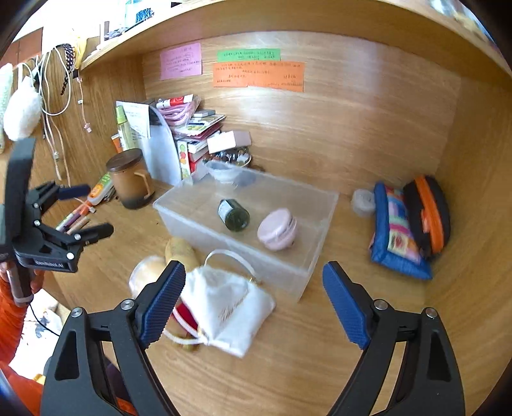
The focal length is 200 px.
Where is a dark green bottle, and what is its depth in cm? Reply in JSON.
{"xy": [234, 215], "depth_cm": 32.4}
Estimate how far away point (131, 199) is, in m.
0.371
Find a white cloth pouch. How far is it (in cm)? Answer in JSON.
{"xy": [230, 310], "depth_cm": 19.1}
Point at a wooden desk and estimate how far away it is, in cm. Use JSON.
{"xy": [288, 368], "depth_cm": 18.0}
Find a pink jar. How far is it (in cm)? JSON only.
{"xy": [277, 229], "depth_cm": 27.2}
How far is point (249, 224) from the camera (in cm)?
35.9
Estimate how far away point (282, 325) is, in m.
0.225
